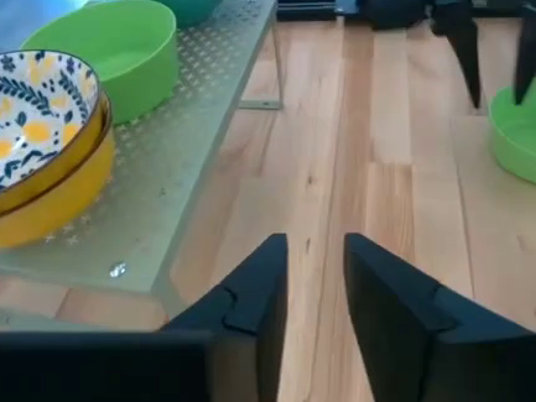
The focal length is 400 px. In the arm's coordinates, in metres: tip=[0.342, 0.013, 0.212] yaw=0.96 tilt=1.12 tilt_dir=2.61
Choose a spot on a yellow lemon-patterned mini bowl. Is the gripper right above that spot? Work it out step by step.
Yellow lemon-patterned mini bowl: pixel (43, 215)
Spot straight below the gripper: below the picture
Gap right in the picture ~ -0.132 m
Gap up in the picture ~ 0.060 m
Picture right, in the arm's axes = (cos(yaw), sin(yaw)) = (cos(0.96), sin(0.96)) = (0.574, 0.819)
Picture up, in the arm's axes = (-sin(yaw), cos(yaw)) = (-0.819, 0.574)
Move = gap right * picture right + gap up * picture up = -0.132 * (0.574, 0.819) + 0.060 * (-0.819, 0.574) = (-0.125, -0.074) m
New position = tip + move = (0.342, 0.013) + (-0.125, -0.074) = (0.217, -0.061) m
Length of the move = sqrt((-0.125)**2 + (-0.074)**2) = 0.145 m
Lined up (within 0.02 m)? 0.145 >= 0.02, so no
